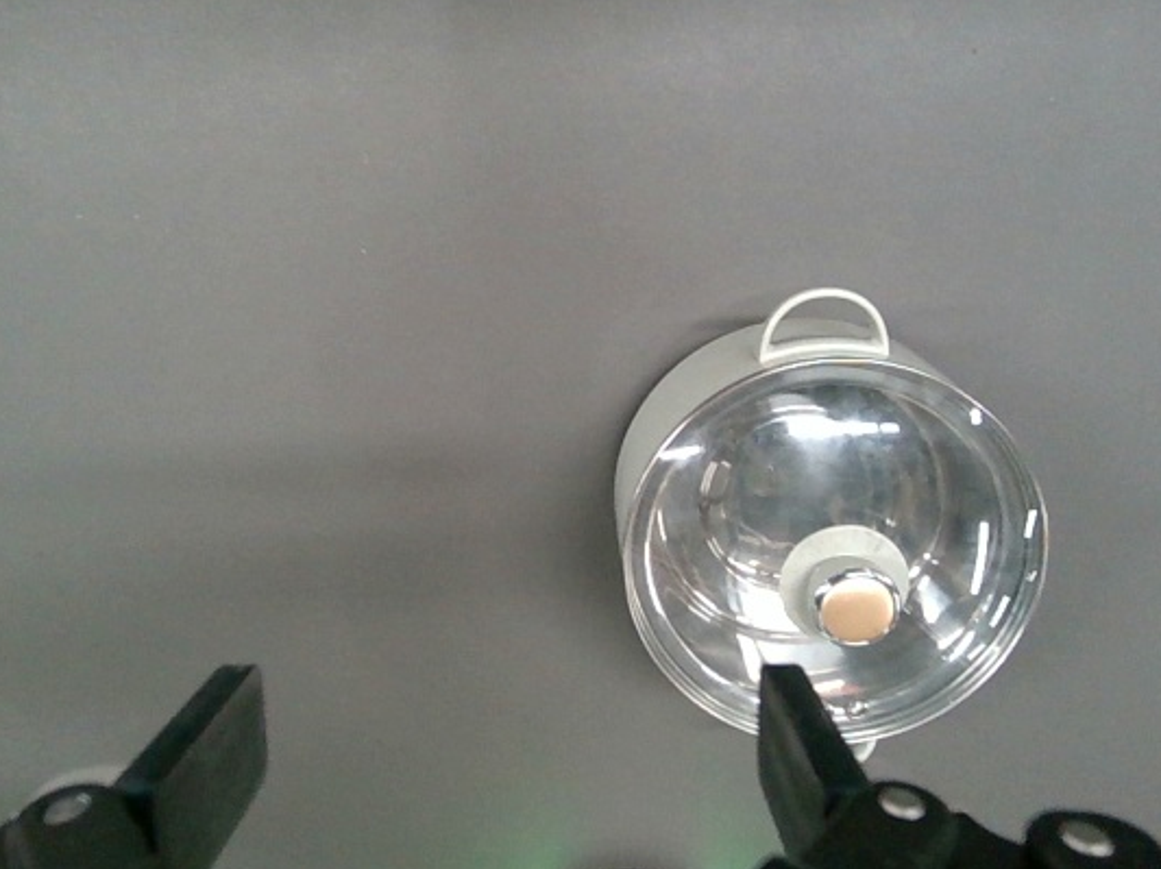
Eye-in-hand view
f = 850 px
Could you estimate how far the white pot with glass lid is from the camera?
approximately 0.593 m
